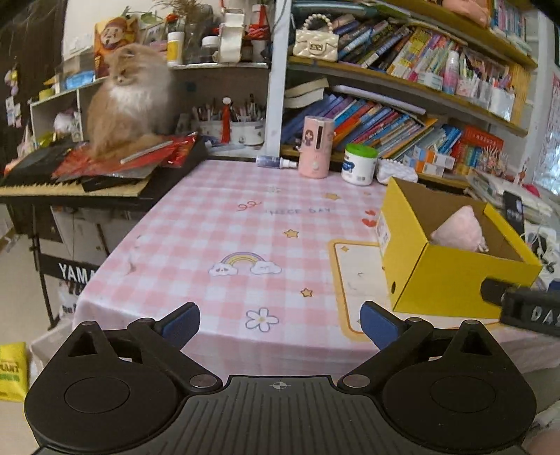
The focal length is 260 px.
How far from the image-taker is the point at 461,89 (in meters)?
0.594

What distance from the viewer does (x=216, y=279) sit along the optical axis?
0.361 m

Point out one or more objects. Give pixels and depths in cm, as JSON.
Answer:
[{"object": "cat", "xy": [130, 102], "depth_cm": 55.4}]

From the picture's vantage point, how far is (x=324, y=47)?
569 millimetres

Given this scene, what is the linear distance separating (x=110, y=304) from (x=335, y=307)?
1.009ft

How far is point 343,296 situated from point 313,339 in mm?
88

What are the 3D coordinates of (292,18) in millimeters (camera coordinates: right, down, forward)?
(30, -620, 529)

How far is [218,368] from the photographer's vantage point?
1.053 ft

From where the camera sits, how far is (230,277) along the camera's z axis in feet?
1.204

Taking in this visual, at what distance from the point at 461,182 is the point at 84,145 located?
1.349m

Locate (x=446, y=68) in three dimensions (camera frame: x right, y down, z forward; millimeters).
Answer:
(538, -567, 587)

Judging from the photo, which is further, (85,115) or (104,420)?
(85,115)

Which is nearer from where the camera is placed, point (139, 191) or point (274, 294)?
point (274, 294)

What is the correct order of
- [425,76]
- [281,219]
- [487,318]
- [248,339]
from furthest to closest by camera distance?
1. [425,76]
2. [281,219]
3. [487,318]
4. [248,339]

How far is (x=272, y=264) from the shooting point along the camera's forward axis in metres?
0.398

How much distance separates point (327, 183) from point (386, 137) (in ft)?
1.030

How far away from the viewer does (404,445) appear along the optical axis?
36mm

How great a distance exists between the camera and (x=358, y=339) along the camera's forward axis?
0.973 ft
